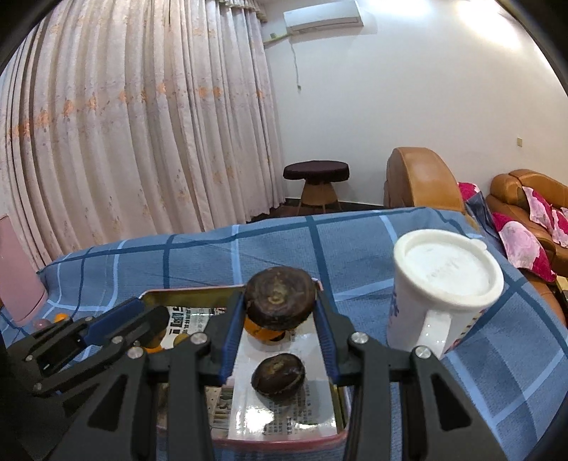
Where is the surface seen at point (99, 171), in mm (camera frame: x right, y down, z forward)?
(-915, -371, 802)

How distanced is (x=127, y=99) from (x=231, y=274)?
4.194ft

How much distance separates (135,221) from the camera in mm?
1074

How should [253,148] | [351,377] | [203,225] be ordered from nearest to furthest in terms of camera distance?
[351,377] < [203,225] < [253,148]

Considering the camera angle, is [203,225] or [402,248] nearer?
[402,248]

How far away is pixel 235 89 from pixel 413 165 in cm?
158.6

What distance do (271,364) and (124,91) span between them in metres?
1.388

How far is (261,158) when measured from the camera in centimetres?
204.7

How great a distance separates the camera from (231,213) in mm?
1805

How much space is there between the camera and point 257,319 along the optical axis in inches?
4.03

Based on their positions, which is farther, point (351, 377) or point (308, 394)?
point (308, 394)

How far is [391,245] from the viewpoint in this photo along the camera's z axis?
0.830ft

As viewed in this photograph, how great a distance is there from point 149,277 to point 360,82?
7.793ft

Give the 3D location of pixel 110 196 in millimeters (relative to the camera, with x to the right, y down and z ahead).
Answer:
(-890, -245, 894)

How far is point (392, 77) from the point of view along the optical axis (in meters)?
1.448

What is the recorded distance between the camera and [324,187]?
191.7 centimetres

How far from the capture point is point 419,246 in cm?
15.4

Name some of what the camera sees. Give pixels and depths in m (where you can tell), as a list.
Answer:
- dark fruit (279, 302): 0.103 m
- mug (438, 287)
